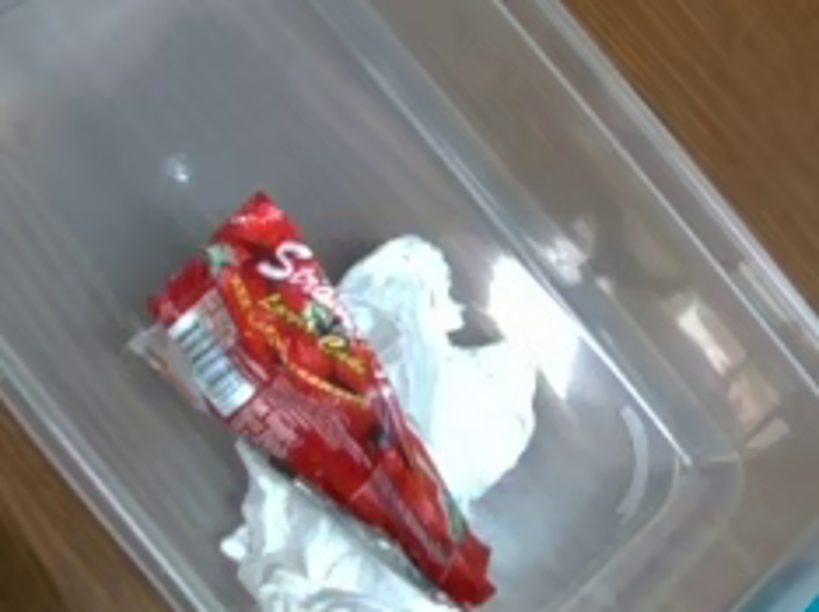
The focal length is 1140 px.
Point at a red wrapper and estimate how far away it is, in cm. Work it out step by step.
Position in the image: (260, 351)
Opposite edges: (193, 259), (487, 553)
Size in the image = √((487 − 193)² + (553 − 259)²) = 416 px
Physical size ≈ 12.4 cm
Depth = focal length × physical size / size in the image = 1140 × 12.4 / 416 = 34.0 cm
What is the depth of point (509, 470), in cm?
41.0
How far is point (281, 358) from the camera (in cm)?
33.5
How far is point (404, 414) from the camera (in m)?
0.336
